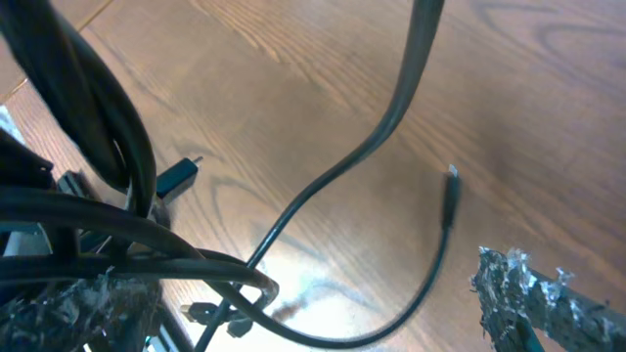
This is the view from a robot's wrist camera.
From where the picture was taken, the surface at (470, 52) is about 445mm away.
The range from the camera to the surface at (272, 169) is 469mm.
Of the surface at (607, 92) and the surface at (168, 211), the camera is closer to the surface at (607, 92).
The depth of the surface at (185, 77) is 590mm.
